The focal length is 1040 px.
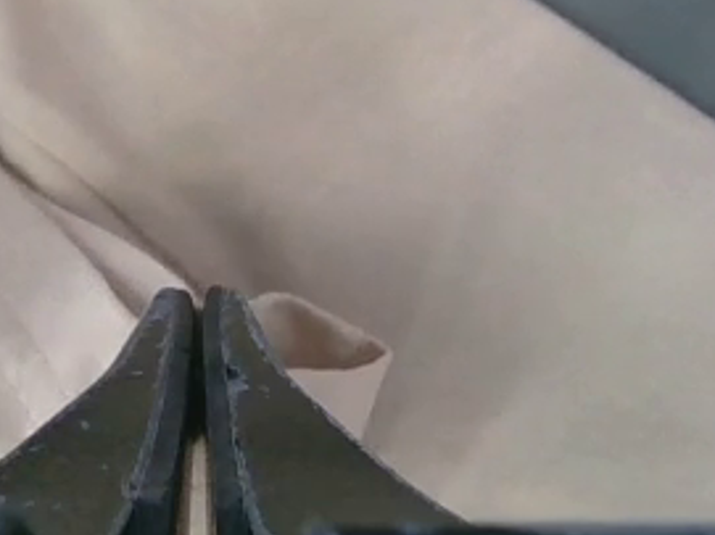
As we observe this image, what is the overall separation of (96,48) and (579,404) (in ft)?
0.376

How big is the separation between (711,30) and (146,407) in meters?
0.132

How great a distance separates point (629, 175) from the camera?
0.612 ft

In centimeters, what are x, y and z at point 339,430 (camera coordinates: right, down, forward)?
(-0.2, 1.5, 9.7)

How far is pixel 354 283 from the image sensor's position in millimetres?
198

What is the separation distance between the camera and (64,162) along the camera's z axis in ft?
0.660

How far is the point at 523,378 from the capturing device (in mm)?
193

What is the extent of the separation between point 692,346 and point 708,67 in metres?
0.049

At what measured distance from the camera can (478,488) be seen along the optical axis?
7.74 inches

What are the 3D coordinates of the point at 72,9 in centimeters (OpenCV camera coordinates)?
(-5.8, -5.3, 20.2)

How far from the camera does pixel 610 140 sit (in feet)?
0.613

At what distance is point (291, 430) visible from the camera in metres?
0.096

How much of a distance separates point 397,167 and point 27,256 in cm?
7.4

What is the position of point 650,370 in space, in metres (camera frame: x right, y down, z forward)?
(0.050, 0.017, 0.189)

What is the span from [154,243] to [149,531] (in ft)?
0.443

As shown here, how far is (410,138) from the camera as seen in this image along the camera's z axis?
0.635 ft

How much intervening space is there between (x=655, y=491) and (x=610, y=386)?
1.9 cm

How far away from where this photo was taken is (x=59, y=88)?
20.1cm
